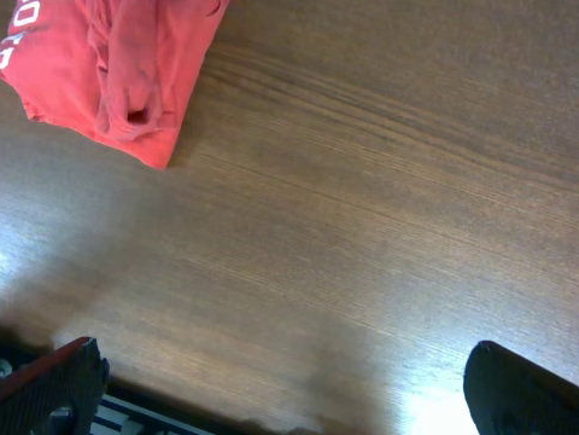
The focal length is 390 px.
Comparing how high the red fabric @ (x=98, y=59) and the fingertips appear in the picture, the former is higher.
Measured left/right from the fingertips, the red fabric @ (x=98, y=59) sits 15.9 cm to the left.
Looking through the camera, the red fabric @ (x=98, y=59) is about 32.9 cm away.
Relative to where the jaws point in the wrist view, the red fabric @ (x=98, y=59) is 5.5 cm up.
